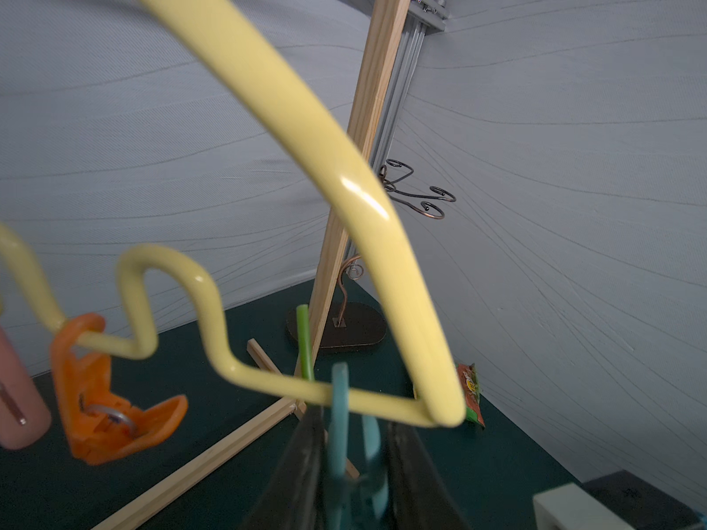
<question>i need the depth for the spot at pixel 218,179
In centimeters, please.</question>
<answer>47.1 cm</answer>
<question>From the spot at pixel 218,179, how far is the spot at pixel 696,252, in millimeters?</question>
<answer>686 mm</answer>
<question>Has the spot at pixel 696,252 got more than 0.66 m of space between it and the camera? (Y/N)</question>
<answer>N</answer>
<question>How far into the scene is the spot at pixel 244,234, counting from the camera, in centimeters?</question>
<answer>56.1 cm</answer>
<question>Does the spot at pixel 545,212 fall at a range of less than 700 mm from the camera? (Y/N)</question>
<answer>Y</answer>
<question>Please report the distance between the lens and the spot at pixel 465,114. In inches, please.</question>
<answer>22.1 in</answer>
